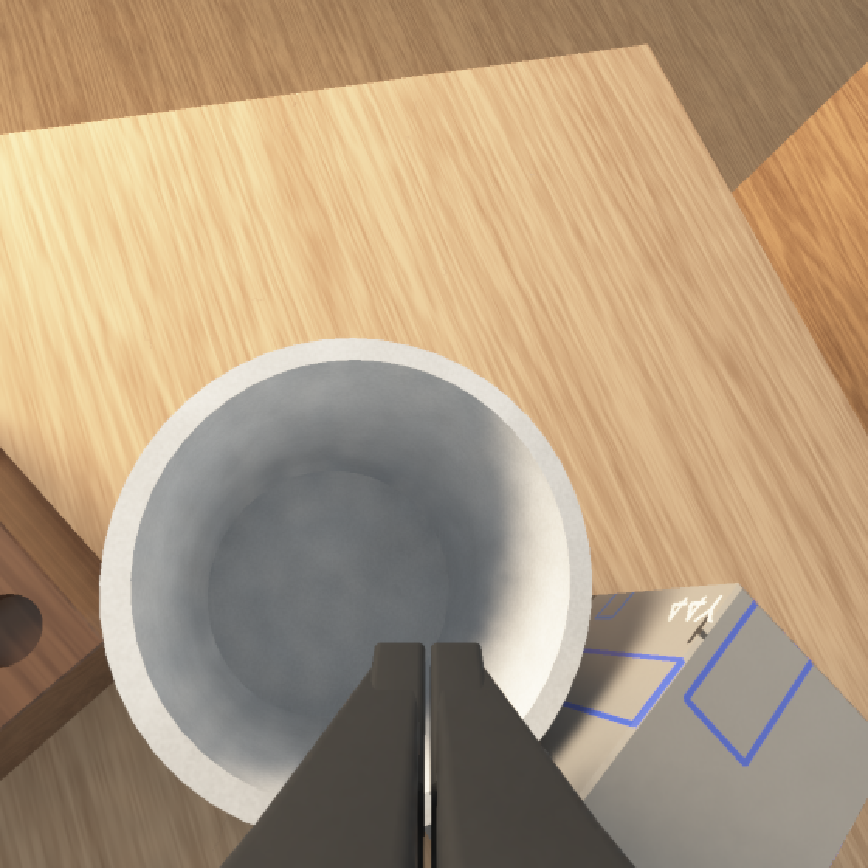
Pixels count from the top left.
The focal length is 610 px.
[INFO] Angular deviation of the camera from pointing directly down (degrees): 21°
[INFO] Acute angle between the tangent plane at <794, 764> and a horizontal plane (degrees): 0°
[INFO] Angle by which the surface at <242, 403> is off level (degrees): 89°
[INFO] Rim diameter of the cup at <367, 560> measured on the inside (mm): 83 mm
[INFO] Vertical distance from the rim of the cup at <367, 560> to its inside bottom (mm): 94 mm
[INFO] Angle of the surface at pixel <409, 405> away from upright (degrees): 1°
